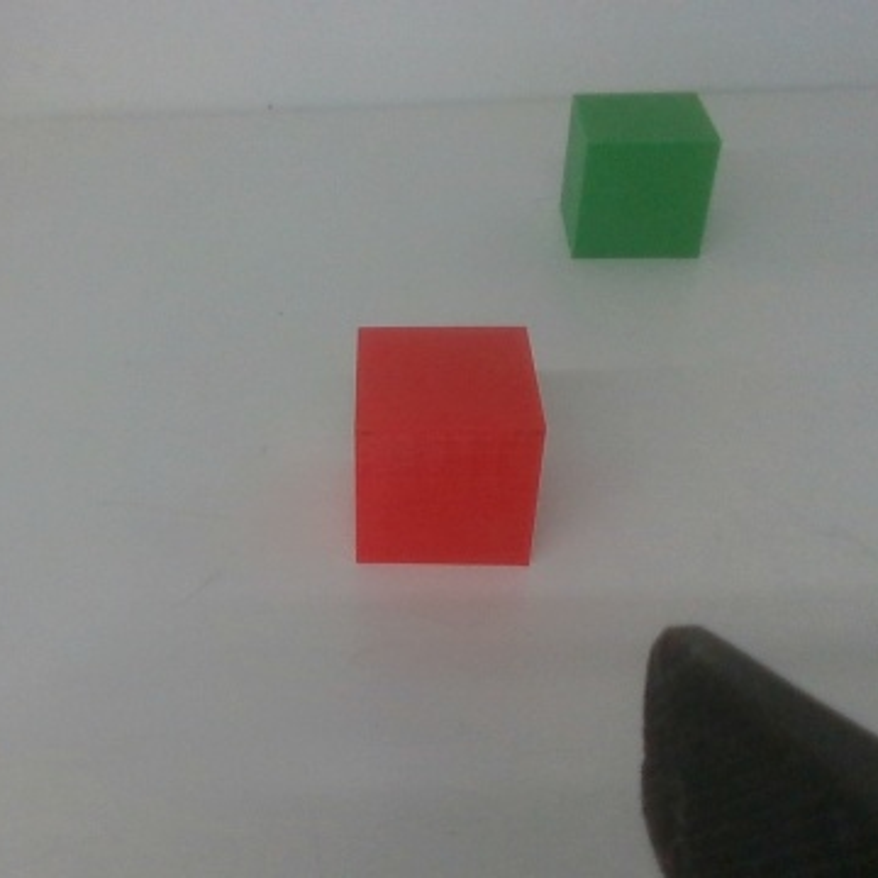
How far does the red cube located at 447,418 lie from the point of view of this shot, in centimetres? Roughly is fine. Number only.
29
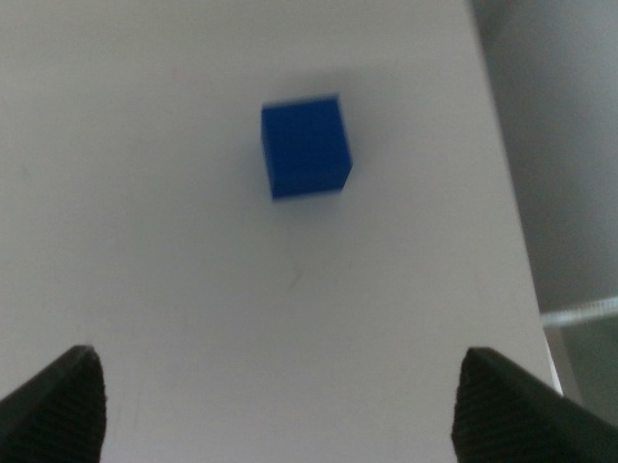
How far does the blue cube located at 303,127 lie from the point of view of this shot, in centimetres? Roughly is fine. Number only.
37
